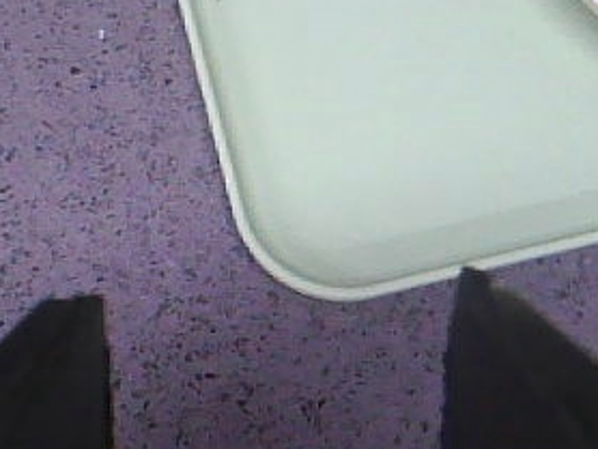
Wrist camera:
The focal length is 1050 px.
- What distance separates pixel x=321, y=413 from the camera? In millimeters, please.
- Maybe 315 millimeters.
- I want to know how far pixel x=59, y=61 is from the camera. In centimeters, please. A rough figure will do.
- Close to 35 centimeters.
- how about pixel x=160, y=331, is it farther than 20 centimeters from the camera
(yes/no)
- Yes
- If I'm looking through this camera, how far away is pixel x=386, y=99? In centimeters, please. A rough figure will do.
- Estimated at 35 centimeters.
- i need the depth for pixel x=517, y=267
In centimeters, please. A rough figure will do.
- Looks like 33 centimeters.
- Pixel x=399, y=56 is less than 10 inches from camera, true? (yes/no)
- No
